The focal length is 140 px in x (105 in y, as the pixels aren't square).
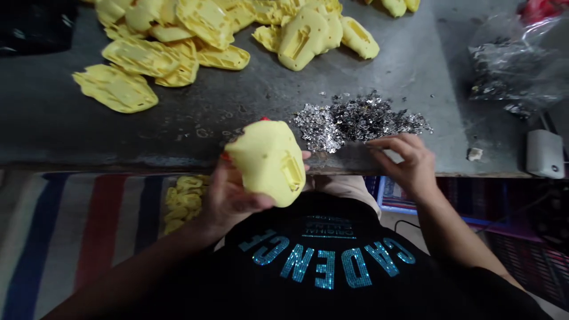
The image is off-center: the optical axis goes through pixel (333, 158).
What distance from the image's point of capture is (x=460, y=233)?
225 millimetres

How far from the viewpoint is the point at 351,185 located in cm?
39.1

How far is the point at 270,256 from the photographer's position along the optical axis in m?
0.14

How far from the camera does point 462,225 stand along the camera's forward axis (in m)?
0.24

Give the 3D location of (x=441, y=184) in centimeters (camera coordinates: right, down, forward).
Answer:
(63.7, 20.5, 84.9)

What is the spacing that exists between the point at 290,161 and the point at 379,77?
1.108 ft

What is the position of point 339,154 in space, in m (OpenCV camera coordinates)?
(0.010, -0.010, 0.262)

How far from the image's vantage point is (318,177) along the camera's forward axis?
0.40 meters

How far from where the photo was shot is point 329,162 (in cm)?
25.4

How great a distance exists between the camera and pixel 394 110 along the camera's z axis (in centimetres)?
30.7

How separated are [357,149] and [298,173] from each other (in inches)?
5.84

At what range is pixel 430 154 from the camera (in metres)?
0.24

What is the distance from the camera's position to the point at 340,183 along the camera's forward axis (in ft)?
1.26

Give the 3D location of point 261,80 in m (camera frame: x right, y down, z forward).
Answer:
(-0.135, -0.193, 0.267)
